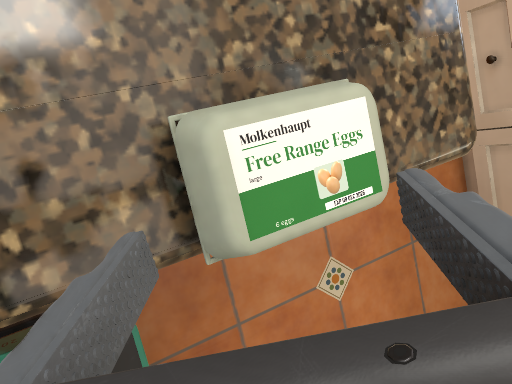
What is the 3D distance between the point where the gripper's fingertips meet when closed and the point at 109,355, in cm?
8.2

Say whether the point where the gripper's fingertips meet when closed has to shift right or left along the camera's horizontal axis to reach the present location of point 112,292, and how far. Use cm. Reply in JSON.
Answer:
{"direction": "left", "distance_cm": 5.7}

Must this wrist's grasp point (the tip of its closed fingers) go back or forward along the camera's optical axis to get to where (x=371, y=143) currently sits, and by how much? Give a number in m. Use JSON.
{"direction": "forward", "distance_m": 0.128}

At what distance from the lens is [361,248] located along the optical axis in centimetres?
159.4

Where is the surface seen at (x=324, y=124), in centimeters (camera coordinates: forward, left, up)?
(29.2, -4.7, 4.7)

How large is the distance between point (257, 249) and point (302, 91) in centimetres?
11.8

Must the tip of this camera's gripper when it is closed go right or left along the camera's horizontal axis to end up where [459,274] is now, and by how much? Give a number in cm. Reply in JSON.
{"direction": "right", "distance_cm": 5.3}

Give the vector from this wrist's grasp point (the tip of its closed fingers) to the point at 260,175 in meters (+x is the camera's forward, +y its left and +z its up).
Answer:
(0.086, 0.004, 0.026)

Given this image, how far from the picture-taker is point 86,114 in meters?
0.287

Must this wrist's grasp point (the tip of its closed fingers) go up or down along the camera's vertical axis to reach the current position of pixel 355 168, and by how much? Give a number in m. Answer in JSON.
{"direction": "up", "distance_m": 0.032}

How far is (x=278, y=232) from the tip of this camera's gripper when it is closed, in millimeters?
96

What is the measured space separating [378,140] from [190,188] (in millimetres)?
144

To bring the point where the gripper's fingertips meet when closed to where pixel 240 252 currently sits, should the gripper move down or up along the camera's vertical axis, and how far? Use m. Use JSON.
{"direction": "down", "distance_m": 0.024}

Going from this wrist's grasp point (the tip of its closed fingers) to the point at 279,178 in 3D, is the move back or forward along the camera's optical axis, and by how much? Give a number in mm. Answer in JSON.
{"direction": "forward", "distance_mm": 93}

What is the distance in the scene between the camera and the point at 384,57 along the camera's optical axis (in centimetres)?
40.7

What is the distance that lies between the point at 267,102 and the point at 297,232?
0.089 meters

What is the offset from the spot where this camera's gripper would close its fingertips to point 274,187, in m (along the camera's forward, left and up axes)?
(0.091, -0.005, 0.018)

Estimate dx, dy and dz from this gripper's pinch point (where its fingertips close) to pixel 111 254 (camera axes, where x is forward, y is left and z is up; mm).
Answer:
(-18, 64, -9)

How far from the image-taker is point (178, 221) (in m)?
0.320

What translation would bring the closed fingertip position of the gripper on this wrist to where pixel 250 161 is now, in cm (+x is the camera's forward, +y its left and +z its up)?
(8.2, 1.0, 3.5)
